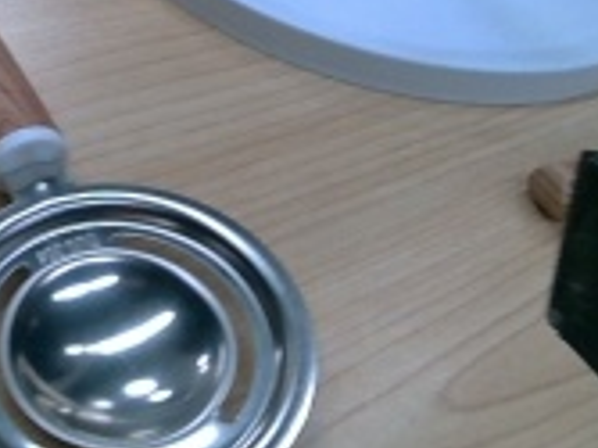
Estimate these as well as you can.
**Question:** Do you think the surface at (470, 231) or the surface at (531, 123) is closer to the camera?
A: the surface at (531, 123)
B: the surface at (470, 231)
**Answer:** B

